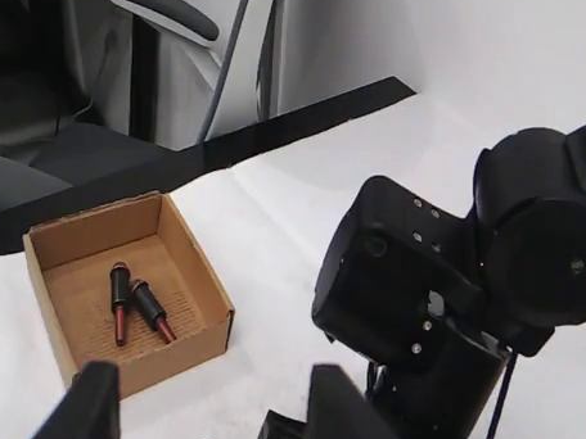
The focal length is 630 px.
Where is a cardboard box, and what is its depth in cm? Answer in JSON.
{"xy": [72, 252], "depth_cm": 52.0}
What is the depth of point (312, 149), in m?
0.66
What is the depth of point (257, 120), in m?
0.73
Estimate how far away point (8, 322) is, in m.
0.47
